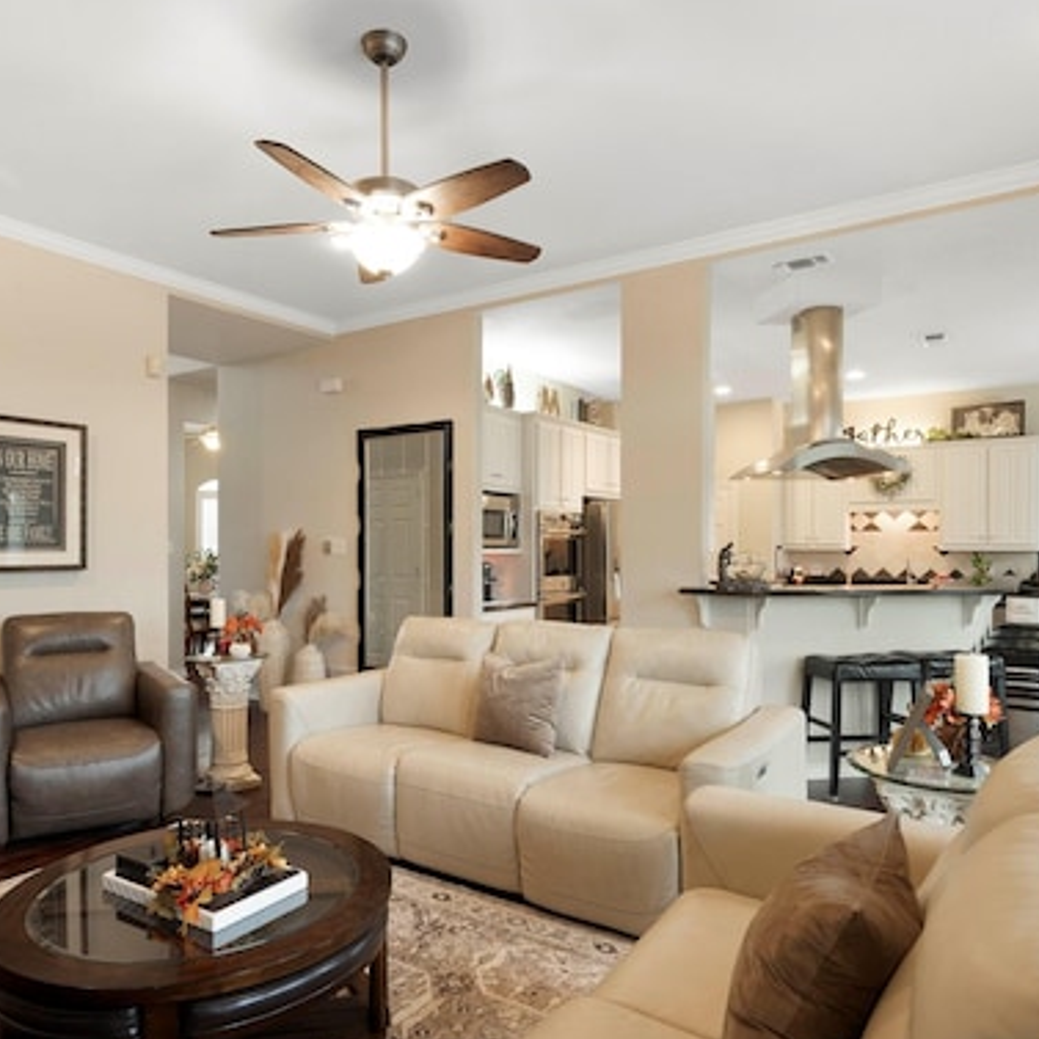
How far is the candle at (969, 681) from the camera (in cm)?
232.6
